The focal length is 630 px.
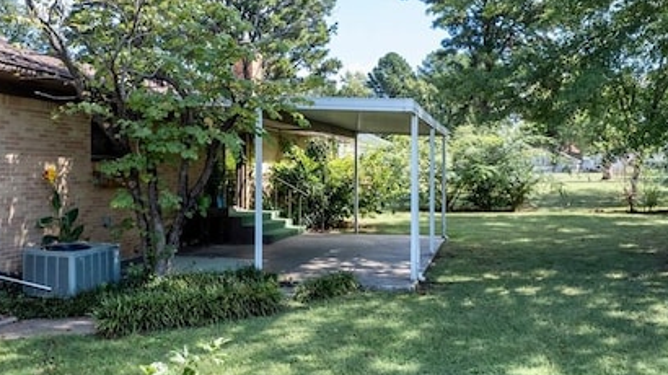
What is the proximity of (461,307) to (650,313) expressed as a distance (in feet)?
7.06

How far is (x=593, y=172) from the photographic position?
168 ft

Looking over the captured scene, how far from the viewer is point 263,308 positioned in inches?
291

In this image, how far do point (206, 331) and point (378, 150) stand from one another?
1167 cm

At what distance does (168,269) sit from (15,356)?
8.52 ft

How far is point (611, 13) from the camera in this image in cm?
1084

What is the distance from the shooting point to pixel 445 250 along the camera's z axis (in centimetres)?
1286

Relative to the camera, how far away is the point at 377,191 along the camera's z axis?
1769 centimetres

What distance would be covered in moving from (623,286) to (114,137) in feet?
24.0

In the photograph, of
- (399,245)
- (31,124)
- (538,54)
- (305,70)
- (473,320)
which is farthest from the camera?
(305,70)

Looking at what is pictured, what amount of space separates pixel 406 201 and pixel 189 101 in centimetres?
1719

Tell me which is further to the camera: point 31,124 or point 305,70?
point 305,70

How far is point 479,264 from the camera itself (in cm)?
1104

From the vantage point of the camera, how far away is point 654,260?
11.4 metres

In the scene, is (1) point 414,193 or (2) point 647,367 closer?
(2) point 647,367

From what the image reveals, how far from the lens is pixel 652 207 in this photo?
21.9m

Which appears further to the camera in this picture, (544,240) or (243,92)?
(544,240)

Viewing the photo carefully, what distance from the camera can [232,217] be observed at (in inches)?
541

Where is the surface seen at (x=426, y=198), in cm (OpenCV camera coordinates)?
(329, 38, 2262)

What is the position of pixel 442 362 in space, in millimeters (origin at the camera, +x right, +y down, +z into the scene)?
(964, 1563, 5633)

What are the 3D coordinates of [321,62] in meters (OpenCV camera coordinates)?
(-0.65, -6.52, 32.75)

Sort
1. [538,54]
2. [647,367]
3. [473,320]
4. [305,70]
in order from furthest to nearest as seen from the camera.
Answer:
[305,70], [538,54], [473,320], [647,367]

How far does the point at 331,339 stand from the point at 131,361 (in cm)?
194
